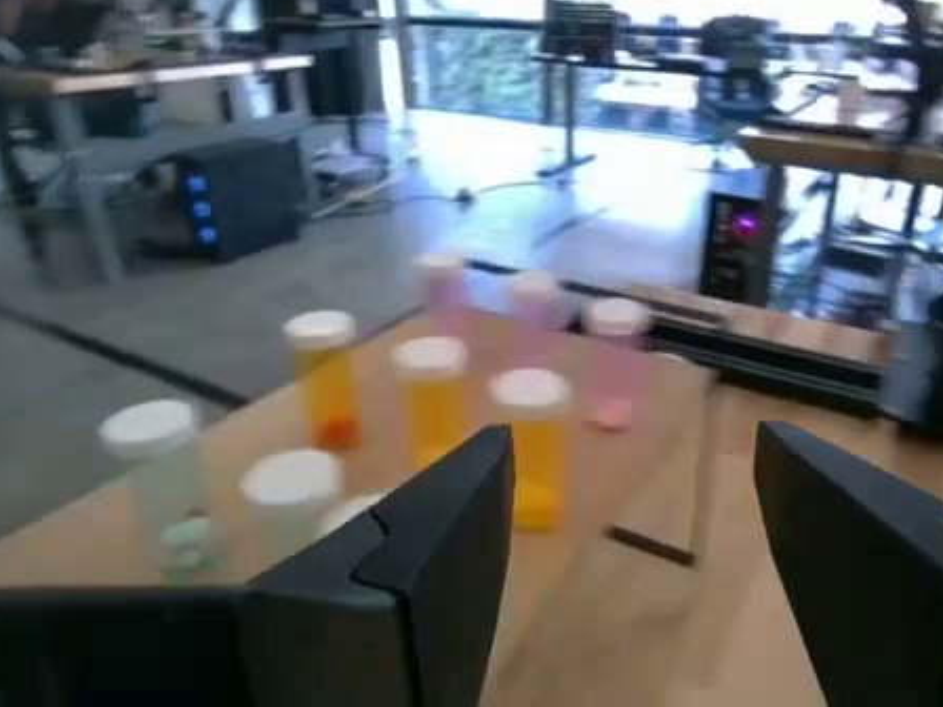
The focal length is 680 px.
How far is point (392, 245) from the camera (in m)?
3.27
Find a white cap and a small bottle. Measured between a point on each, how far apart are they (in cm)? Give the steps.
White cap: at (139, 434), depth ≈ 22.0 cm
Small bottle: at (529, 392), depth ≈ 25.0 cm
Gap in the image plane ≈ 12.6 cm
Depth gap = 25.0 - 22.0 = 3.0 cm
Total distance = √(gap in the image plane² + depth gap²) = √(12.6² + 3.0²) = 13.0 cm
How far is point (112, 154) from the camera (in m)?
2.75
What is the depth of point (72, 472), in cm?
175.3
